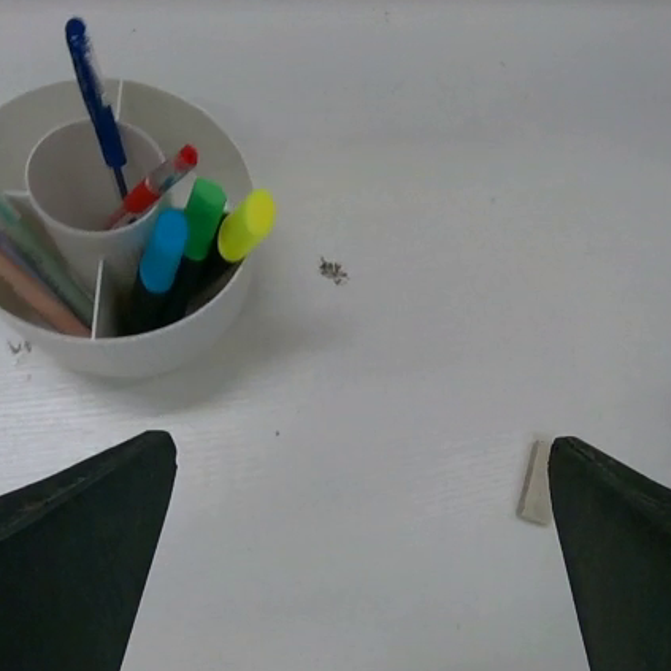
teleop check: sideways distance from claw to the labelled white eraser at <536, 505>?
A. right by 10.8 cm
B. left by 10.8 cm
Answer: A.
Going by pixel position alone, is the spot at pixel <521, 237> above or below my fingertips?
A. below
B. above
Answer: B.
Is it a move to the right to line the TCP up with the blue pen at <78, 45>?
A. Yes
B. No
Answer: B.
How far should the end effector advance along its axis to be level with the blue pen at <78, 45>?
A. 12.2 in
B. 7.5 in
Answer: B.
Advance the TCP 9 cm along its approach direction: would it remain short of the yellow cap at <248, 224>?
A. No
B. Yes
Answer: B.
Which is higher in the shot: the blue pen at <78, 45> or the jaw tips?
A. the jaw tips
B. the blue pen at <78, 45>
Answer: B.
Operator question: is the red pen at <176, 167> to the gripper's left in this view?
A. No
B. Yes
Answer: B.
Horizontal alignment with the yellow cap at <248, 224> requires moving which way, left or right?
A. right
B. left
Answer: B.
